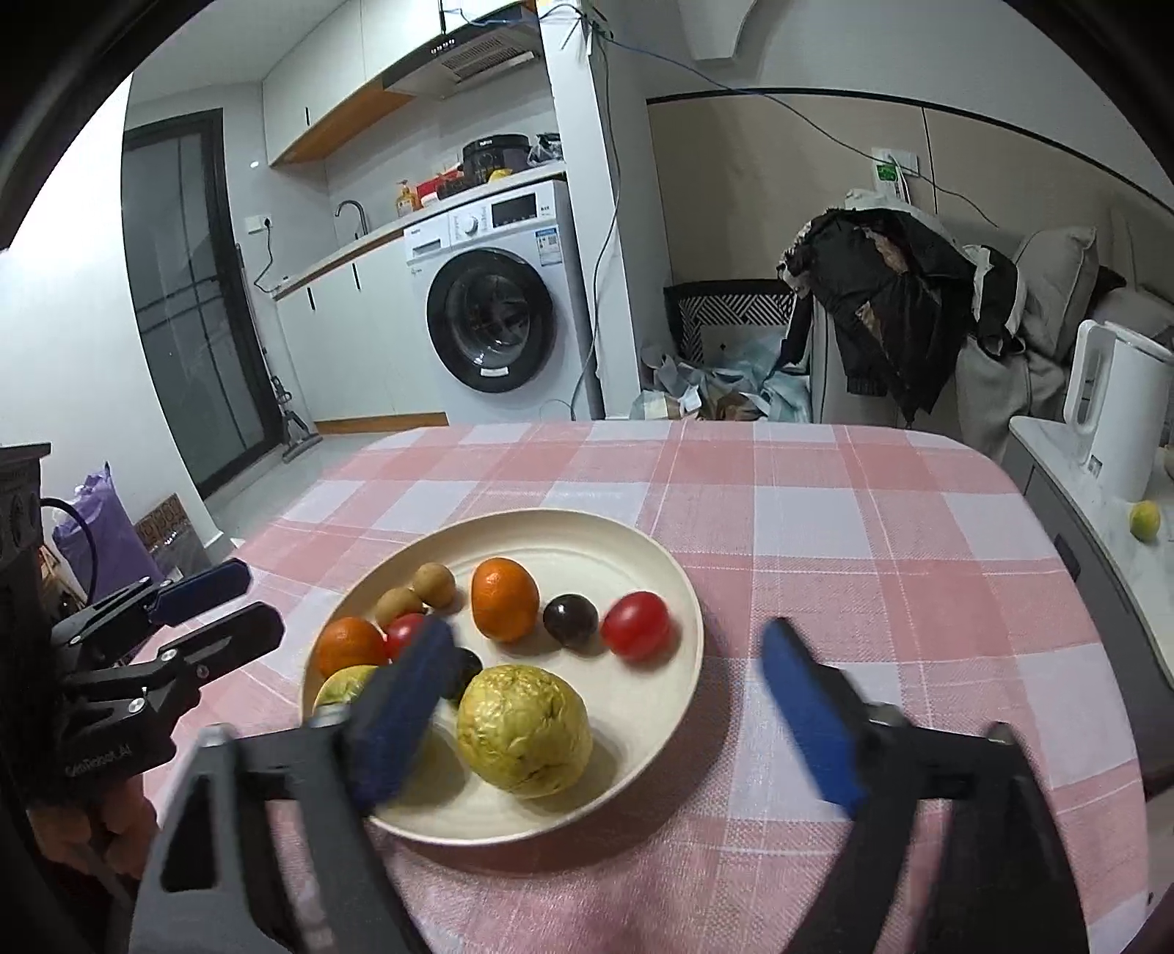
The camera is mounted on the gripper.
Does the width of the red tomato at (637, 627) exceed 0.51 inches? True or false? True
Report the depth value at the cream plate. ~10.0 inches
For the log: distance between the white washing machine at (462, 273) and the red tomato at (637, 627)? ~55.6 inches
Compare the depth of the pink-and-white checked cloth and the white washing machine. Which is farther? The white washing machine
